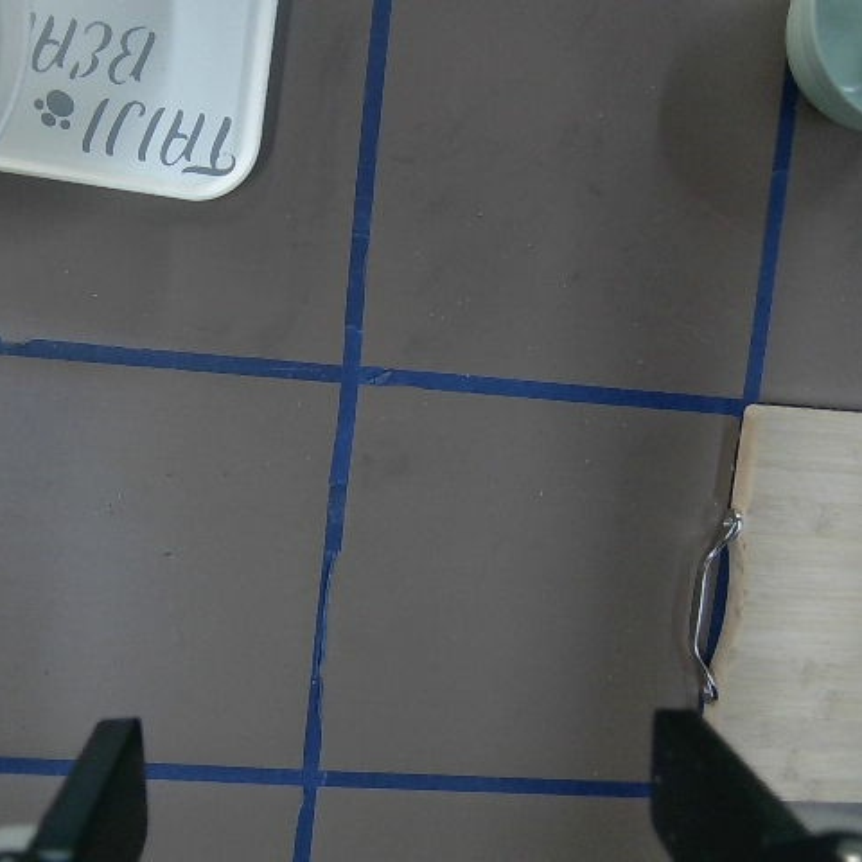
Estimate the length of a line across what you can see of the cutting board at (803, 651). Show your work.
Physical span ≈ 23.9 cm
Edge pixels: (803, 410), (803, 800)
Span in the image = 800 − 410 = 390 px
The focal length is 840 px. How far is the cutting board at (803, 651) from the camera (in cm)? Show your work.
Depth = focal length × physical span / span in the image = 840 × 23.9 / 390 = 51.5 cm
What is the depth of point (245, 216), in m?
0.453
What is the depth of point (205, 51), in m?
0.440
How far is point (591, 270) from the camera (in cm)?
47.2
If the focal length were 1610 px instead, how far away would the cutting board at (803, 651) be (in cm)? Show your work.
Depth = focal length × physical span / span in the image = 1610 × 23.9 / 390 = 98.7 cm
